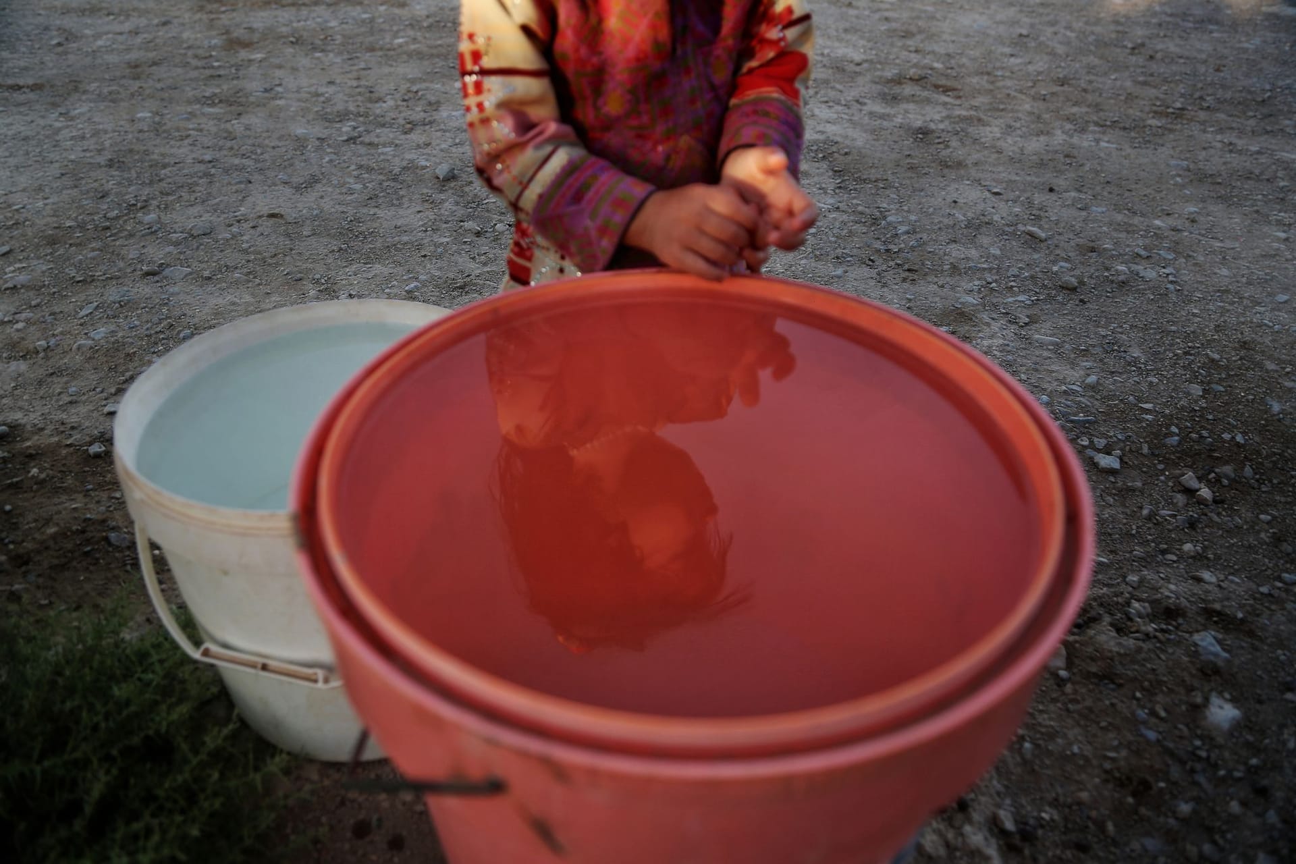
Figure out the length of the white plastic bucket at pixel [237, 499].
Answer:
approximately 31.4 cm
